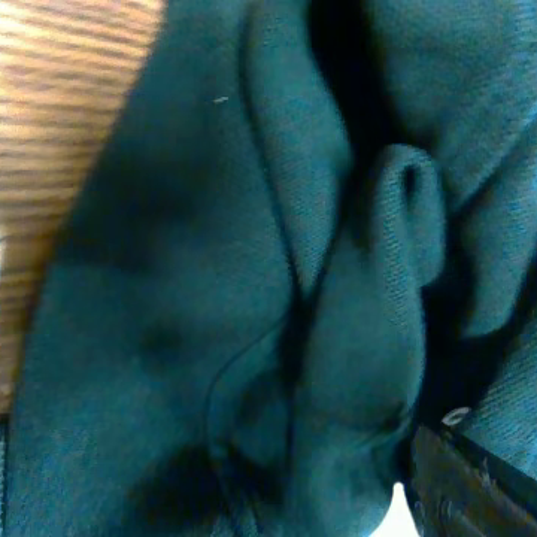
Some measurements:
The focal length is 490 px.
lateral offset of the cloth at x=376, y=245 from the gripper fingers, in cm? Number only. Count right as positive.
3.0

Along the approach direction, how far is the cloth at x=376, y=245 past the fingertips, in cm? Number only.
1.1

On the wrist camera, does the arm need to shift up or down to be pointed dead at the cloth at x=376, y=245?
up

